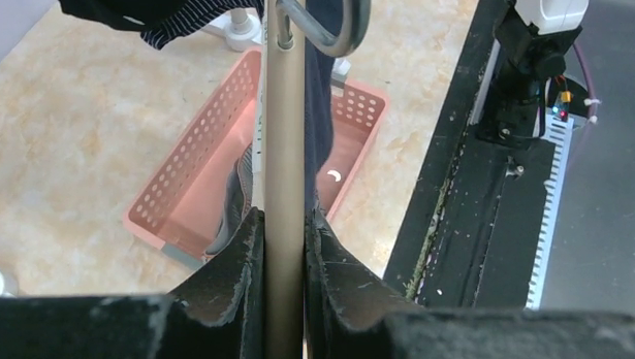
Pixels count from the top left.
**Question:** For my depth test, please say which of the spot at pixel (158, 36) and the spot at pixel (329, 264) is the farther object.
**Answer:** the spot at pixel (158, 36)

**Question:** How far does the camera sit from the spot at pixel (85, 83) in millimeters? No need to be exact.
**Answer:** 681 millimeters

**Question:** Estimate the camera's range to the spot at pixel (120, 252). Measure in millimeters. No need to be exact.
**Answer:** 556 millimeters

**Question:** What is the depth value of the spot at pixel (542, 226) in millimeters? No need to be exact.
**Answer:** 559 millimeters

